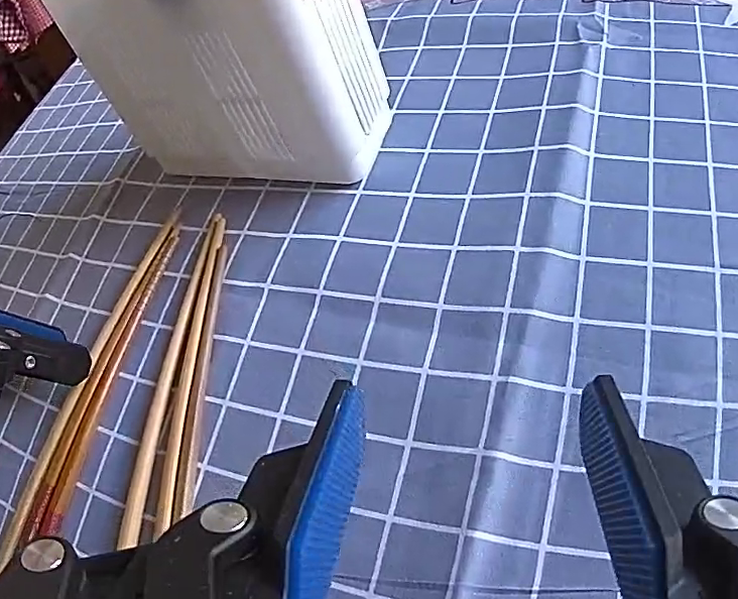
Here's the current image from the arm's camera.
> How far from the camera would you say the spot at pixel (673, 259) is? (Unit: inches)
About 8.3 in
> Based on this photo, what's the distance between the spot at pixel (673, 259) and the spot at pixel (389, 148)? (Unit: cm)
About 14.4 cm
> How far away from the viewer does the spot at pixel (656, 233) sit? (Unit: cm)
About 22.1 cm
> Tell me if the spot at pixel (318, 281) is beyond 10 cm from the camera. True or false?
True
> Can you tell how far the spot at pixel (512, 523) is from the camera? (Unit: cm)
About 18.3 cm
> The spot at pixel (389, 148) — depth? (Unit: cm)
About 29.2 cm
